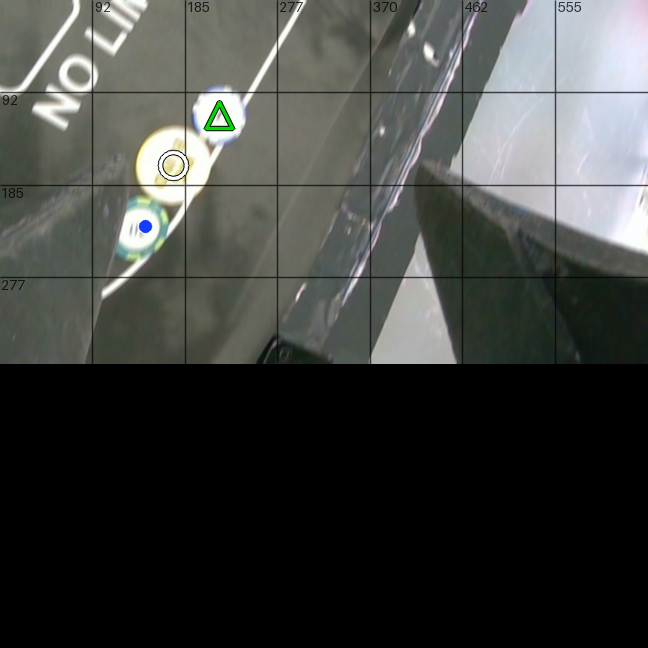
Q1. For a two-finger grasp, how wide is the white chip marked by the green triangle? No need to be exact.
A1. 4 cm

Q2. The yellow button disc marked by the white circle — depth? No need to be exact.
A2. 32 cm

